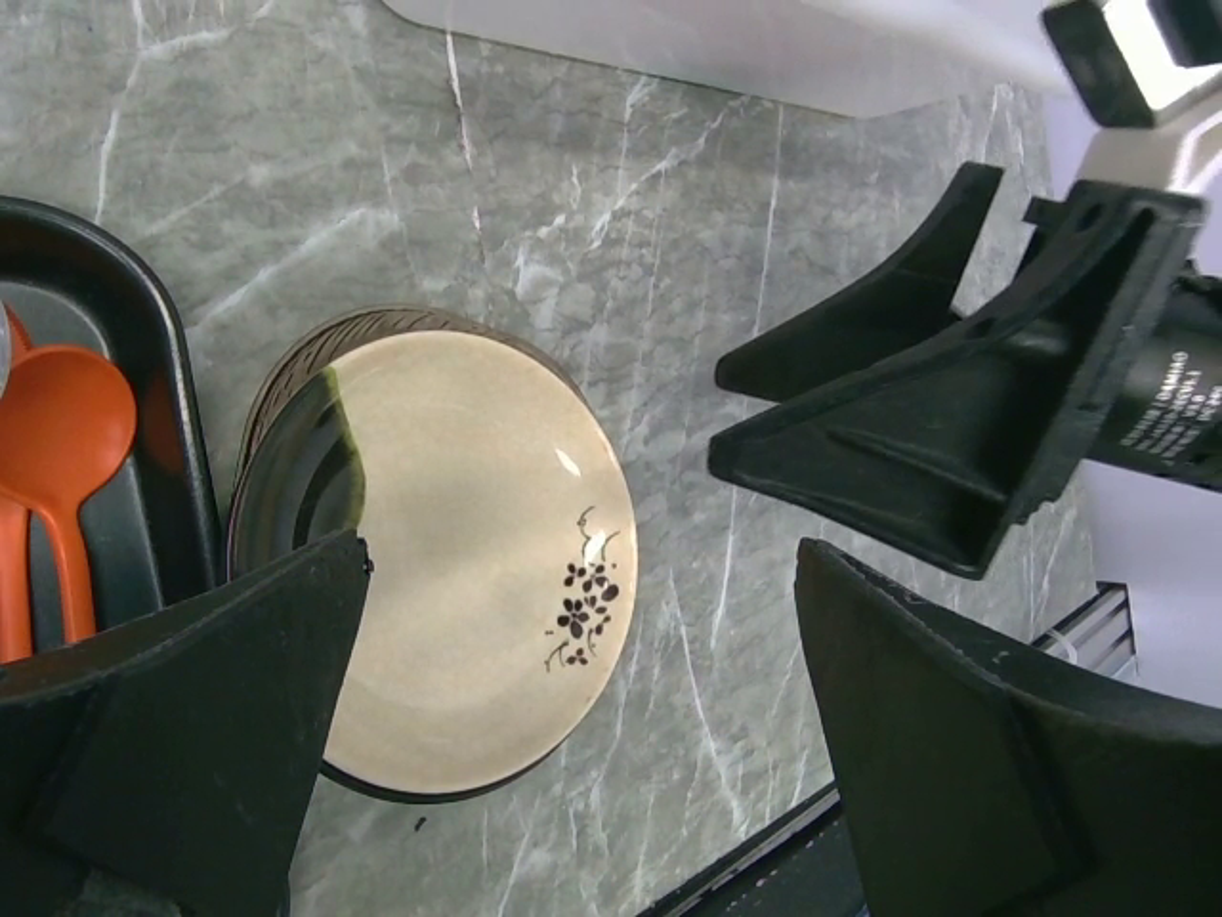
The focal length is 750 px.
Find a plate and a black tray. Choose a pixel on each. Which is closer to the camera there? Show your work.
Plate: at (443, 444), depth ≈ 26.4 cm
Black tray: at (79, 287), depth ≈ 20.9 cm
Depths: 20.9 < 26.4
Closer: black tray
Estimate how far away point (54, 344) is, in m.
0.210
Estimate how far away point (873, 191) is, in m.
0.481
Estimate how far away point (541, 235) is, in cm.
31.9
